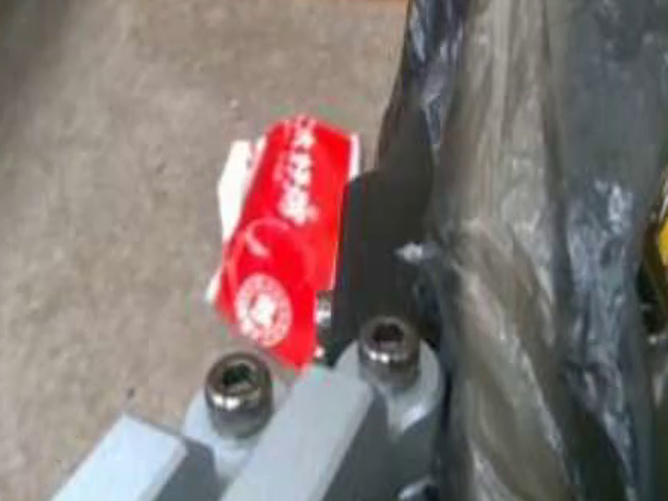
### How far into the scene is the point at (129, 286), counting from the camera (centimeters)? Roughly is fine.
61 cm

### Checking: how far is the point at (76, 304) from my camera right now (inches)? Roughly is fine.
24 in

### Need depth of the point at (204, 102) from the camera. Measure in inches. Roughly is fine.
27 in

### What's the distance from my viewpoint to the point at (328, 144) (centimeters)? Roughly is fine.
61 cm

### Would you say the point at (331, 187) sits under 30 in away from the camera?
yep

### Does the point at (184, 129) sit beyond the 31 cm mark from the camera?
yep

